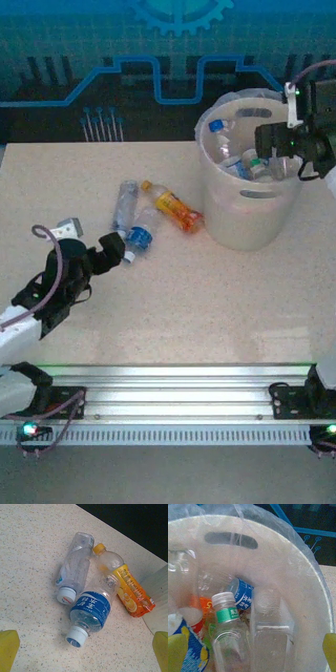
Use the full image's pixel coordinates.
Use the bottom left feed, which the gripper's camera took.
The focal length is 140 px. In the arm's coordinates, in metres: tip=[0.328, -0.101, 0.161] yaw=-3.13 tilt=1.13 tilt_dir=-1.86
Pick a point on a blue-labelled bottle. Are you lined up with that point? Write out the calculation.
Blue-labelled bottle: at (90, 609)
Spot straight below the gripper: (33, 657)
Error right in the image ≈ 0.062 m
Error up in the image ≈ 0.068 m
Image right, in the arm's axes = (cos(yaw), sin(yaw)) = (cos(-3.13), sin(-3.13)) = (-1.000, -0.012)
Image up, in the arm's axes = (-sin(yaw), cos(yaw)) = (0.012, -1.000)
Move = error right × image right + error up × image up = 0.062 × (-1.000, -0.012) + 0.068 × (0.012, -1.000) = (-0.061, -0.069) m
Target = tip + move = (0.328, -0.101) + (-0.061, -0.069) = (0.267, -0.170) m
Length of the move = √((-0.061)² + (-0.069)²) = 0.092 m
Lined up (within 0.02 m)? 0.092 ≥ 0.02, so no
